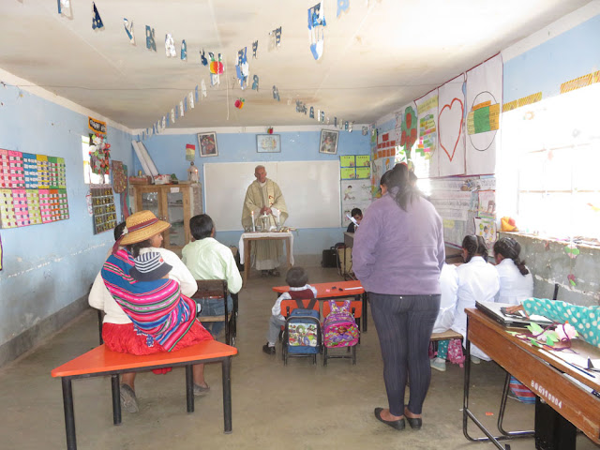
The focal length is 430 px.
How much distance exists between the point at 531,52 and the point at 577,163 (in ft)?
3.16

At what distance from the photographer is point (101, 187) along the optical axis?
601 cm

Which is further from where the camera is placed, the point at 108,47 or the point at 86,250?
the point at 86,250

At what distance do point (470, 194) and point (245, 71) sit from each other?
255 cm

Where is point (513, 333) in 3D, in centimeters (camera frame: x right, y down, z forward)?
(96, 49, 193)

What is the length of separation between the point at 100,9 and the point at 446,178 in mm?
3721

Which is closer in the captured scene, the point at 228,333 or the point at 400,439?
the point at 400,439

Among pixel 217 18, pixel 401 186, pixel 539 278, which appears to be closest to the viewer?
pixel 401 186

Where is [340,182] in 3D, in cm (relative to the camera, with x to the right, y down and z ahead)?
(76, -80, 805)

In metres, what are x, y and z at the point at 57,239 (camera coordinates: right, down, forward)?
(-2.60, 0.16, 4.62)

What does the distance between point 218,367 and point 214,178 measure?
16.3 ft

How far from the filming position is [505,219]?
3.70 metres

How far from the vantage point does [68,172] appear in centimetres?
499

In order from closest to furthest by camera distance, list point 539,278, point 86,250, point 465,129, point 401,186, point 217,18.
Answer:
point 401,186, point 217,18, point 539,278, point 465,129, point 86,250

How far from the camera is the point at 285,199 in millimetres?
8031

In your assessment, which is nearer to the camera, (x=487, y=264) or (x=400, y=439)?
(x=400, y=439)

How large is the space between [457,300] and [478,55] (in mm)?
2188

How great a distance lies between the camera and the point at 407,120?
6020mm

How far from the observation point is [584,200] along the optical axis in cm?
298

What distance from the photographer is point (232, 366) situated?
349cm

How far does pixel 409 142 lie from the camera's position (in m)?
5.95

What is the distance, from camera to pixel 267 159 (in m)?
7.91

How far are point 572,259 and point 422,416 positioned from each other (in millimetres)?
1476
